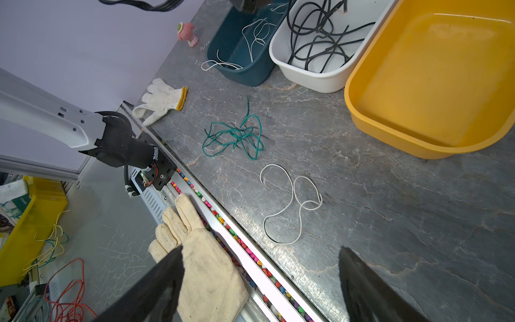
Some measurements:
If the camera turned away from the white plastic bin at pixel x=365, y=11 by mistake, from which edge of the view would the white plastic bin at pixel x=365, y=11 leave, right or left? -> right
Which side of the yellow tub at pixel x=430, y=86 would you tap to send it toward the middle of the picture, right or left? -> right
